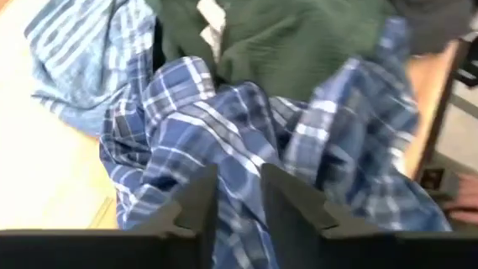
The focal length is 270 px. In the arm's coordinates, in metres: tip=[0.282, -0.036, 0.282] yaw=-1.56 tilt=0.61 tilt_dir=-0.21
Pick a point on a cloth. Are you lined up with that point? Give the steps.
Cloth: pixel (88, 33)
Where the gripper would land if it went straight down: (196, 192)
Error right in the image ≈ -0.162 m
Error up in the image ≈ 0.221 m
Image right, in the arm's axes = (cos(yaw), sin(yaw)) = (cos(-1.56), sin(-1.56)) = (0.011, -1.000)
Image up, in the arm's axes = (-sin(yaw), cos(yaw)) = (1.000, 0.011)
Move = error right × image right + error up × image up = -0.162 × (0.011, -1.000) + 0.221 × (1.000, 0.011) = (0.219, 0.164) m
Goal = tip + move = (0.282, -0.036) + (0.219, 0.164) = (0.501, 0.128) m
Length of the move = √(0.219² + 0.164²) = 0.274 m
Lined up (within 0.02 m)? 0.274 ≥ 0.02, so no
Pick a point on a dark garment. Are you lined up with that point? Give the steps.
Dark garment: pixel (305, 21)
Where the gripper would land if it went straight down: (196, 192)
Error right in the image ≈ 0.112 m
Error up in the image ≈ 0.189 m
Image right, in the arm's axes = (cos(yaw), sin(yaw)) = (cos(-1.56), sin(-1.56)) = (0.011, -1.000)
Image up, in the arm's axes = (-sin(yaw), cos(yaw)) = (1.000, 0.011)
Move = error right × image right + error up × image up = 0.112 × (0.011, -1.000) + 0.189 × (1.000, 0.011) = (0.190, -0.110) m
Goal = tip + move = (0.282, -0.036) + (0.190, -0.110) = (0.472, -0.146) m
Length of the move = √(0.190² + (-0.110)²) = 0.220 m
Lined up (within 0.02 m)? 0.220 ≥ 0.02, so no
